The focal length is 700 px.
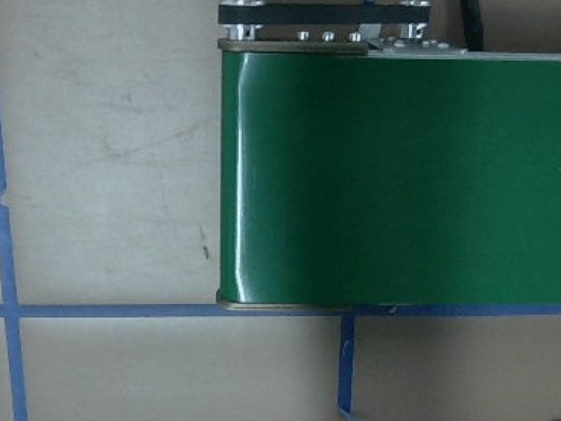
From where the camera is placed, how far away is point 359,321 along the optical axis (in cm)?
50.6

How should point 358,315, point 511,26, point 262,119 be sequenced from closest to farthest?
point 262,119
point 511,26
point 358,315

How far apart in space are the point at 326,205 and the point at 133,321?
18.8 cm

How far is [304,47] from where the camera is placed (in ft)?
1.23

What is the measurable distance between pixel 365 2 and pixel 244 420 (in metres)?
0.31

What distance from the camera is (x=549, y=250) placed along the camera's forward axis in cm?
41.0

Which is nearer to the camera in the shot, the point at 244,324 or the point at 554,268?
the point at 554,268

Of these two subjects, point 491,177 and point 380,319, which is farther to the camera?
point 380,319

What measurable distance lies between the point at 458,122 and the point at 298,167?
9.2cm

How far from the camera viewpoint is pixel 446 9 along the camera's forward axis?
443 mm

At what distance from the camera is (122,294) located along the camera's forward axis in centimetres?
50.1

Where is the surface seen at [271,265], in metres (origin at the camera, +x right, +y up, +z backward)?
(-0.005, -0.032, -0.410)

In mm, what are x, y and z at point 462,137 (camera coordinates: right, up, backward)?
(101, 41, -390)

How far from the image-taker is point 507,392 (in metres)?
0.52

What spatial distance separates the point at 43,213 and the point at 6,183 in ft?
0.10

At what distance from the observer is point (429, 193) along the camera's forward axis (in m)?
0.40

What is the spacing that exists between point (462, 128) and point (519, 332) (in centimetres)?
19.2

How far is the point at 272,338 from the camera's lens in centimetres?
51.1

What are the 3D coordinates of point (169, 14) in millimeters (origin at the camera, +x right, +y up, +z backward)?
(-71, 125, -444)

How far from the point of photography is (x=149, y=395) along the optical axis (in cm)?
52.4

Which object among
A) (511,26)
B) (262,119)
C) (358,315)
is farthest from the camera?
(358,315)

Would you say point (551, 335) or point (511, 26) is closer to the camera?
point (511, 26)

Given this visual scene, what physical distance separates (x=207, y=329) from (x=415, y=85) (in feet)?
0.77
